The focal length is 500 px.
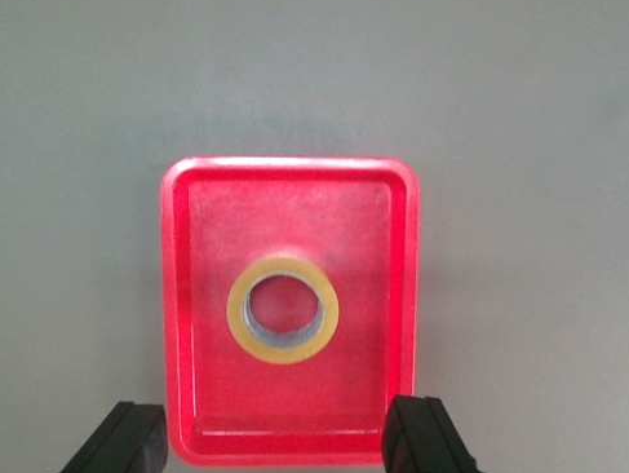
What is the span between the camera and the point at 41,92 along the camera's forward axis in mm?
524

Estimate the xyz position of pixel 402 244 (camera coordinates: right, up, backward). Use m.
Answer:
(0.093, -0.009, -0.529)

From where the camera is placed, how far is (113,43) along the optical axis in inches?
20.54

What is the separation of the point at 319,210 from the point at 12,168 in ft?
1.09

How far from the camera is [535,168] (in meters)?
0.55

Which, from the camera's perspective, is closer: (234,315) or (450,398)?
(234,315)

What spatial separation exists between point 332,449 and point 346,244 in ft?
0.74

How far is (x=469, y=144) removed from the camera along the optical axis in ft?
1.78

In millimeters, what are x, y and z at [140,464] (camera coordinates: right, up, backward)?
(-52, -68, -145)

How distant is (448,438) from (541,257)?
45.7 cm

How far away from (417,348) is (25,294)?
0.44m

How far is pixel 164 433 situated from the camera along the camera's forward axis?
0.17 metres

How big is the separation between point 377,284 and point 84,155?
13.58 inches

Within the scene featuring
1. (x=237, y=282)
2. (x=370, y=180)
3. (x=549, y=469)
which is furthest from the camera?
(x=549, y=469)

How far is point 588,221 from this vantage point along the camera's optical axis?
554mm

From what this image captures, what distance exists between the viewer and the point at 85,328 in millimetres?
548

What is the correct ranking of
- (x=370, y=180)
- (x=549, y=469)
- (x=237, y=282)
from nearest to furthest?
(x=237, y=282)
(x=370, y=180)
(x=549, y=469)

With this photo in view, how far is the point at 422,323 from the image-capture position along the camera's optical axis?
22.00 inches

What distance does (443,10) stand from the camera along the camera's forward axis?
0.53 metres

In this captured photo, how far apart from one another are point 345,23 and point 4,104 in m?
0.37

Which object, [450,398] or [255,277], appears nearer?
[255,277]

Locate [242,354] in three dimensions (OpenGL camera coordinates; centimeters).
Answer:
(-8.1, -13.2, -55.5)

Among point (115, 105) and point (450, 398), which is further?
point (450, 398)
